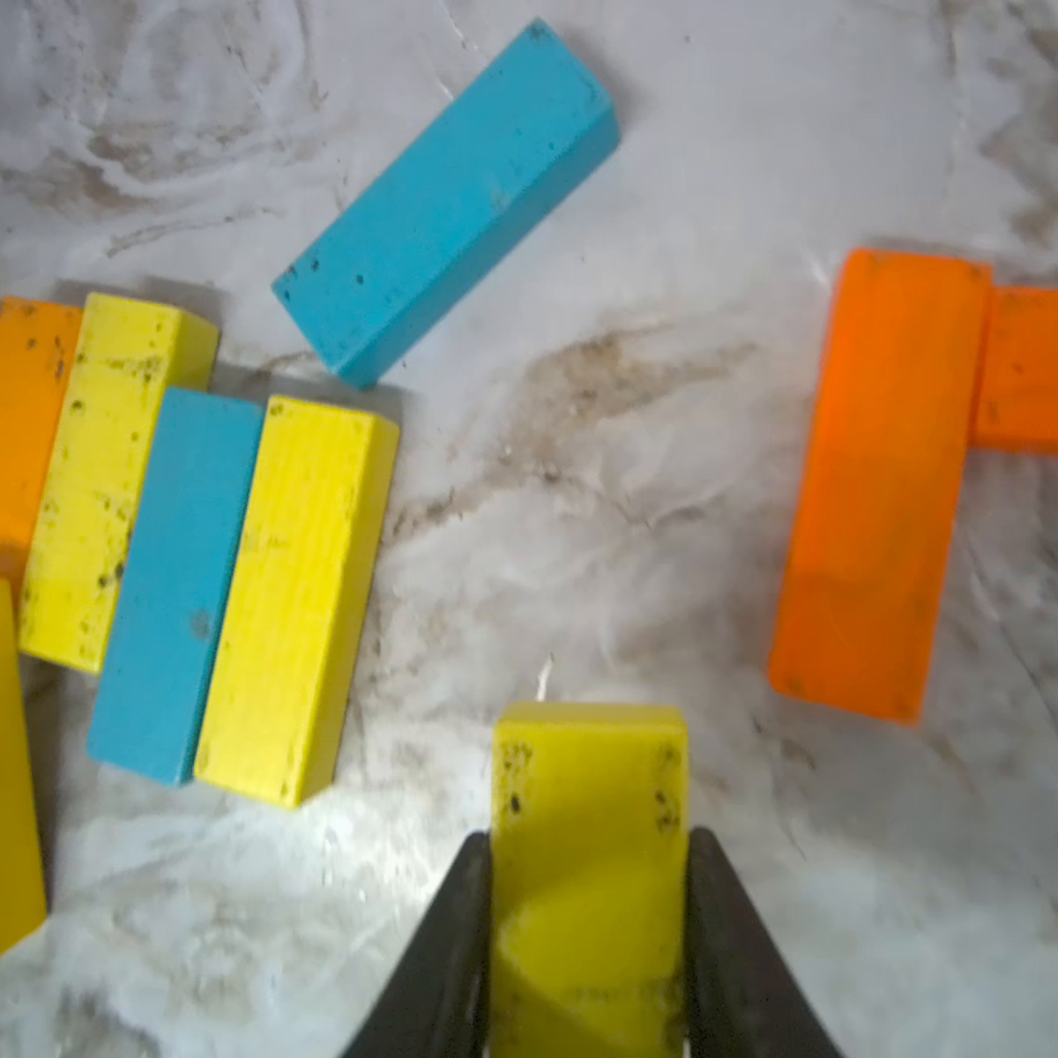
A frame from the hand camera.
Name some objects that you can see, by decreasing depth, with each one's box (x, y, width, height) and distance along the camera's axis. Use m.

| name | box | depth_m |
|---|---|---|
| blue wooden block | [87, 389, 177, 397] | 0.147 |
| blue wooden block | [273, 20, 346, 367] | 0.140 |
| orange wooden block | [769, 250, 221, 473] | 0.119 |

